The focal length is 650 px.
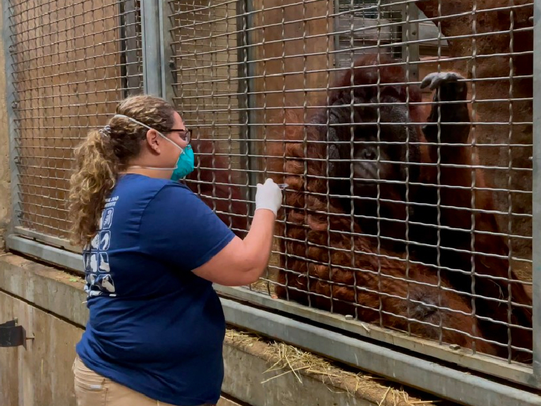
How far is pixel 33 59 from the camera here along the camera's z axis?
14.4ft

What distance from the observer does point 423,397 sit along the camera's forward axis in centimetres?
204

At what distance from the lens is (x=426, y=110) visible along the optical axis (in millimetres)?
3190

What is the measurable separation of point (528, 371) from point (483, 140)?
235cm

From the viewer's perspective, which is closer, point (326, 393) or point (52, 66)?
point (326, 393)

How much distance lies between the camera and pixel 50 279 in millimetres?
3940

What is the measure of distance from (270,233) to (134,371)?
596 mm

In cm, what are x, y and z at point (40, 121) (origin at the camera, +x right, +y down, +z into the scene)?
(-159, -56, 452)

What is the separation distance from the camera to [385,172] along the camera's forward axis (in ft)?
9.12

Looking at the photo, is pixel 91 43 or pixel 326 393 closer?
pixel 326 393

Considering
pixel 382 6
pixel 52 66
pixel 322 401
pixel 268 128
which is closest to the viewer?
pixel 382 6

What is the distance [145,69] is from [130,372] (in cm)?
163

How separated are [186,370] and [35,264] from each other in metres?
2.64

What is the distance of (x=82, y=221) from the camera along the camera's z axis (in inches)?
85.7

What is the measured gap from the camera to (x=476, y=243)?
2792 mm

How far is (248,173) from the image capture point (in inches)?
106

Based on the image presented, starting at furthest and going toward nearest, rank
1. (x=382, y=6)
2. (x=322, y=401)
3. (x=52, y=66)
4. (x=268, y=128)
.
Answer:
1. (x=52, y=66)
2. (x=268, y=128)
3. (x=322, y=401)
4. (x=382, y=6)

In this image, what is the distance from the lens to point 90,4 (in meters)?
4.11

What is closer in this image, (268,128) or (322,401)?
(322,401)

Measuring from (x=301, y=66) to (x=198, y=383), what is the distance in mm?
2489

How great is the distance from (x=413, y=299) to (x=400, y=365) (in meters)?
0.25

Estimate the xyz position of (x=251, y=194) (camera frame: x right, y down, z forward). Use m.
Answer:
(-0.10, -0.04, 3.34)

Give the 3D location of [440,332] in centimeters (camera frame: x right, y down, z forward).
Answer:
(52, 40, 199)
